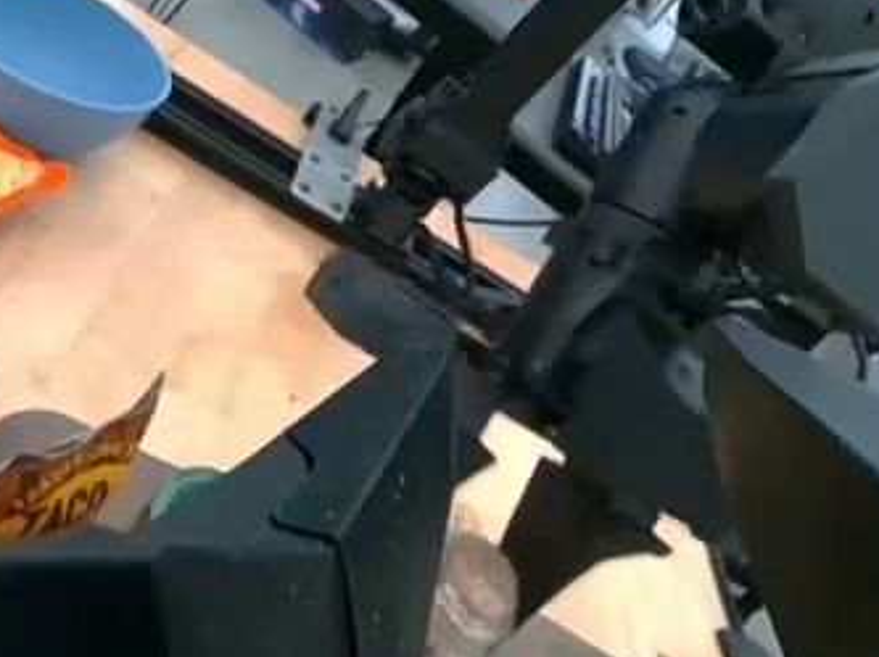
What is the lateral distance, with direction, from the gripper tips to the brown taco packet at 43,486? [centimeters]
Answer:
Left: 15.3 centimeters
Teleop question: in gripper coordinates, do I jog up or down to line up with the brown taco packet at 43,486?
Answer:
Down
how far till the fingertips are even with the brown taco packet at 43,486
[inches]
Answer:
~4.9 inches
